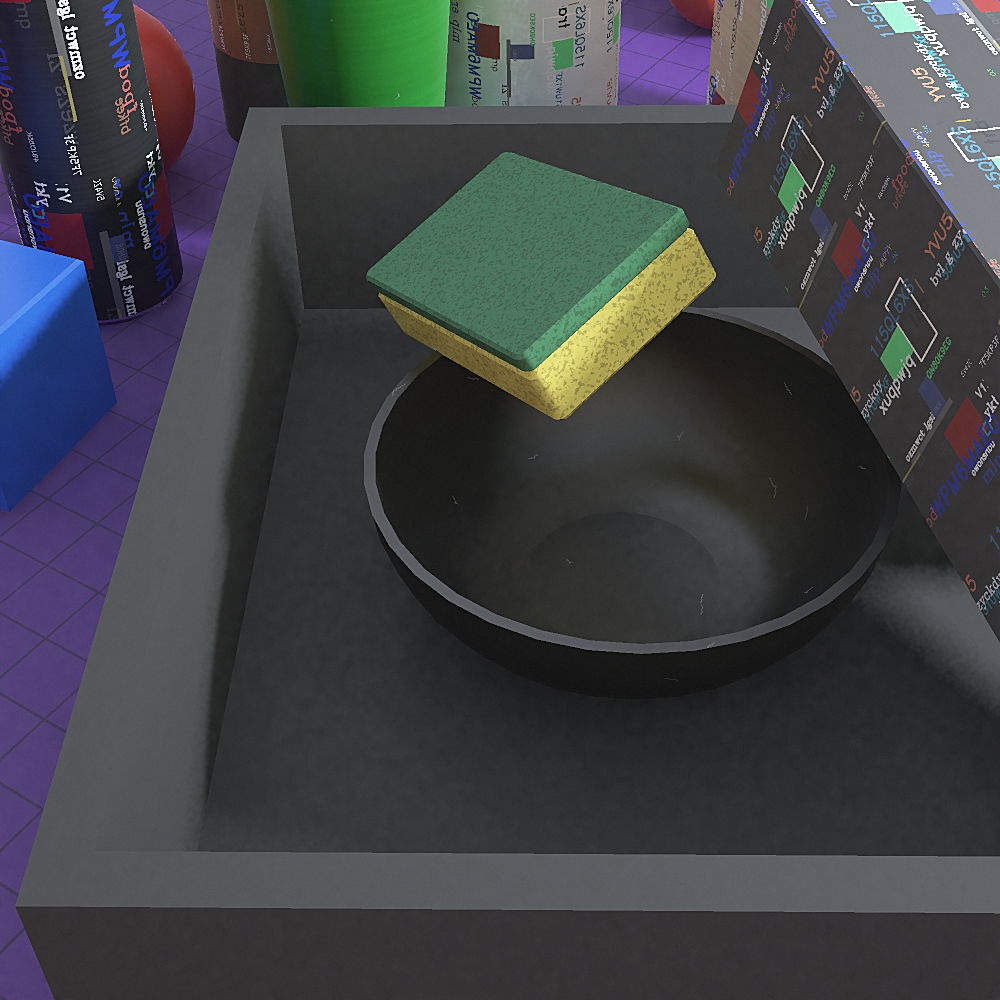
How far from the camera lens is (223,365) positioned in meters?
0.40

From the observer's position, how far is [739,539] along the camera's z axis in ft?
1.43

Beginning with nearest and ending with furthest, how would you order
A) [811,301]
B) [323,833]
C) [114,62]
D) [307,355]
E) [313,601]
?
[323,833] < [811,301] < [313,601] < [114,62] < [307,355]

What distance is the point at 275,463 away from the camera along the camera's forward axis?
0.47 m

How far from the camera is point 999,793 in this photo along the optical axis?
1.228 ft

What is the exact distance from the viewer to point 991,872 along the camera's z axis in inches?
10.80

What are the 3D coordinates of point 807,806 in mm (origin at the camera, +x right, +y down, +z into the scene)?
(76, 76, 372)

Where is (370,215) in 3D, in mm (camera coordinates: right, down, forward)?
(-44, -96, 507)

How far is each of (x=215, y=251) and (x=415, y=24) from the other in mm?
127

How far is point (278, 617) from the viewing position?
0.42m

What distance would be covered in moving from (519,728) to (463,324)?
0.11m

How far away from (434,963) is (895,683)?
0.562 feet

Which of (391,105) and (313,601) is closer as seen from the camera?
(313,601)

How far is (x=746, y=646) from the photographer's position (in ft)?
1.14

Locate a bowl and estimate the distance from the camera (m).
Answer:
[636,511], 0.447 m

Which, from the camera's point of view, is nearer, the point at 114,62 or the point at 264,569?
the point at 264,569

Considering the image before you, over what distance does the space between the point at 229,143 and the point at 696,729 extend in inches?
13.99

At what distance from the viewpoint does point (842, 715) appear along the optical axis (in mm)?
393
